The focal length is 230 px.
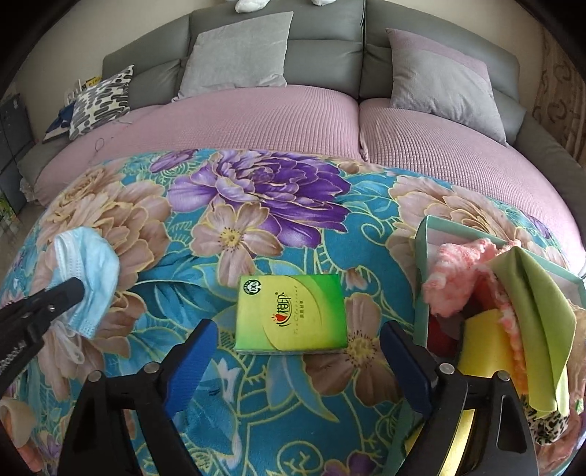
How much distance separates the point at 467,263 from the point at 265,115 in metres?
0.412

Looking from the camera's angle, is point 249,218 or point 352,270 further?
point 249,218

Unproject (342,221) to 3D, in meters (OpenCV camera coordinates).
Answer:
(0.040, -0.032, 0.193)

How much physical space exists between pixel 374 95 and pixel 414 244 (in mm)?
732

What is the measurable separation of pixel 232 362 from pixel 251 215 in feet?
0.415

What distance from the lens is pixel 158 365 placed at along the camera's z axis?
0.224 ft

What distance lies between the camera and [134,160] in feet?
0.961

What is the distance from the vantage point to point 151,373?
0.207 feet

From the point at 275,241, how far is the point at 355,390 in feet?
0.409

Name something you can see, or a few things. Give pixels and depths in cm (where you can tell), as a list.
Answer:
- teal open box [421, 275]: 14.1 cm
- pink fluffy cloth [454, 271]: 10.8 cm
- patterned pillow [99, 103]
- green tissue pack [291, 311]: 12.3 cm
- yellow sponge [483, 341]
- green cloth [538, 311]

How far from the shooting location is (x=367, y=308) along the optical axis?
0.147 metres

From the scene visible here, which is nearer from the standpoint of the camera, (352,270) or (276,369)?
(276,369)

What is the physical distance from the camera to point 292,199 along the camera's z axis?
21.1 cm

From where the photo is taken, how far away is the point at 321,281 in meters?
0.134

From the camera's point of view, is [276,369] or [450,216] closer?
[276,369]

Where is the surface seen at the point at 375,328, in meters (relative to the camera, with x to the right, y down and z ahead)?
(0.052, 0.047, 0.138)

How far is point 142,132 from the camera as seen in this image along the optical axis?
39.3 cm

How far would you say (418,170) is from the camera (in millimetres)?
294
